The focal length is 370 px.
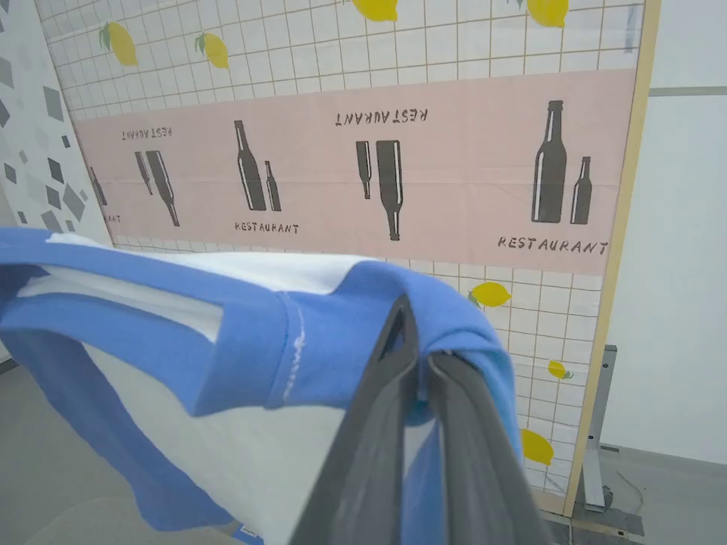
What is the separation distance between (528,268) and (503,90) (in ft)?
0.96

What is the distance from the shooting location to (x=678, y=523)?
0.72 metres

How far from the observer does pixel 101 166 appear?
1032mm

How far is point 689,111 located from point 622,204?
0.25 m

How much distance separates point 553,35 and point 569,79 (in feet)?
0.21

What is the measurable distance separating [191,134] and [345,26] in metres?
0.43

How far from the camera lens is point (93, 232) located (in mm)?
1149

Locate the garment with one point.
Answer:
[228, 349]

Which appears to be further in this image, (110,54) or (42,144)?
(42,144)

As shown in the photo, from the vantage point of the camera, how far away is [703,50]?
525mm

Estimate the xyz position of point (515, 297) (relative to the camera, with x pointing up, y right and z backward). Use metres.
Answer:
(-0.046, 0.278, -0.653)

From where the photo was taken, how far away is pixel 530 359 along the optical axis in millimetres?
684

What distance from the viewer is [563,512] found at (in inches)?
30.92

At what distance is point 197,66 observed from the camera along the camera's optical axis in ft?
2.54

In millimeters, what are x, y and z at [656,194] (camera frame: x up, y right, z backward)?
(147, 550, -633)

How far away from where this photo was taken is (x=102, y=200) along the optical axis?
3.578ft

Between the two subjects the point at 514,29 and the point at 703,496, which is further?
the point at 703,496

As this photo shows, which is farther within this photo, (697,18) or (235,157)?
(235,157)
